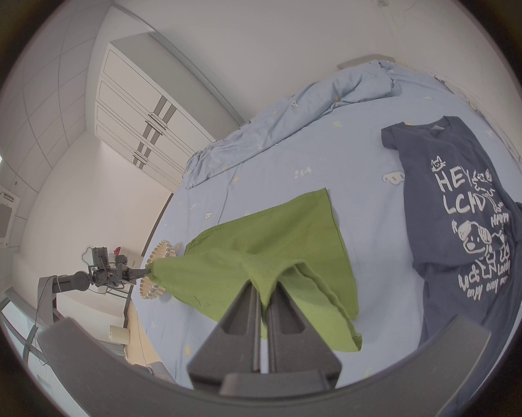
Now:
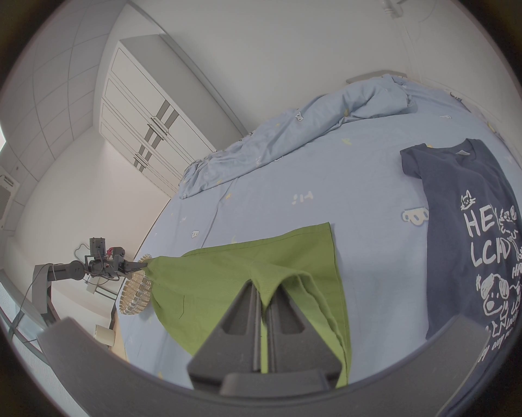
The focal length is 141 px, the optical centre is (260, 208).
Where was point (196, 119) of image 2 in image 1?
[193, 112]
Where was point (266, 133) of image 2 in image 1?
[265, 120]
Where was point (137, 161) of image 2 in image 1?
[137, 158]
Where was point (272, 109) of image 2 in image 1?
[267, 97]
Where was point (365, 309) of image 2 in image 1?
[359, 246]
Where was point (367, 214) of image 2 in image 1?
[355, 179]
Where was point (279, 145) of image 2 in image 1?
[279, 130]
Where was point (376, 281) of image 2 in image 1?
[365, 225]
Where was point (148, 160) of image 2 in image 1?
[148, 156]
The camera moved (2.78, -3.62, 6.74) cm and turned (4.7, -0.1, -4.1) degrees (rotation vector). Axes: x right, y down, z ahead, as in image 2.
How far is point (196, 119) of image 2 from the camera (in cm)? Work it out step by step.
Match in image 1: (193, 112)
Lens distortion: too large to triangulate
Depth ~ 103.5 cm
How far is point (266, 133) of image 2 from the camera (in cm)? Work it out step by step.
Match in image 1: (265, 120)
Lens distortion: too large to triangulate
Depth ~ 59.7 cm
